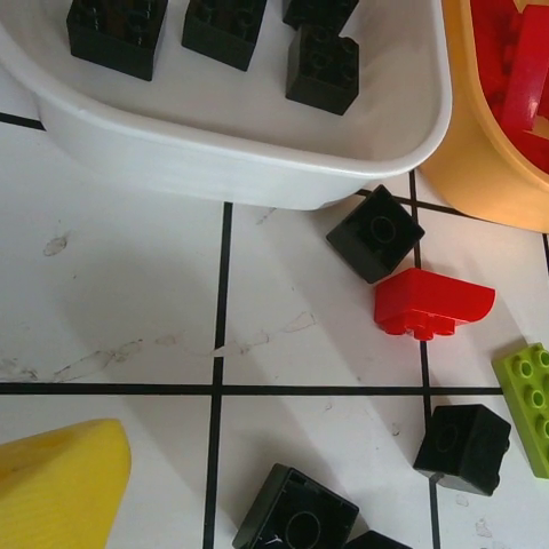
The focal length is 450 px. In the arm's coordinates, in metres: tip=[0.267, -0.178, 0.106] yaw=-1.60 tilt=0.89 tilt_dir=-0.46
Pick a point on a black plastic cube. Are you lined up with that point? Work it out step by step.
Black plastic cube: pixel (463, 448)
Where the gripper would land, going straight down: (233, 436)
Offset right in the image ≈ 0.087 m
Offset up in the image ≈ -0.005 m
Image right, in the arm's axes = (cos(yaw), sin(yaw)) = (cos(-1.60), sin(-1.60)) = (-0.029, -1.000)
Image up, in the arm's axes = (-sin(yaw), cos(yaw)) = (1.000, -0.029)
Move = offset right × image right + offset up × image up = 0.087 × (-0.029, -1.000) + (-0.005) × (1.000, -0.029) = (-0.008, -0.087) m
Target = tip + move = (0.267, -0.178) + (-0.008, -0.087) = (0.259, -0.265) m
Length of the move = √((-0.008)² + (-0.087)²) = 0.087 m
Lined up (within 0.02 m)? 0.087 ≥ 0.02, so no
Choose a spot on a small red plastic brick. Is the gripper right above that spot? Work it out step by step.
Small red plastic brick: pixel (426, 303)
Where the gripper would land, going straight down: (233, 436)
Offset right in the image ≈ 0.070 m
Offset up in the image ≈ 0.053 m
Image right, in the arm's axes = (cos(yaw), sin(yaw)) = (cos(-1.60), sin(-1.60)) = (-0.029, -1.000)
Image up, in the arm's axes = (-sin(yaw), cos(yaw)) = (1.000, -0.029)
Move = offset right × image right + offset up × image up = 0.070 × (-0.029, -1.000) + 0.053 × (1.000, -0.029) = (0.051, -0.072) m
Target = tip + move = (0.267, -0.178) + (0.051, -0.072) = (0.318, -0.250) m
Length of the move = √(0.051² + (-0.072)²) = 0.088 m
Lined up (within 0.02 m)? 0.088 ≥ 0.02, so no
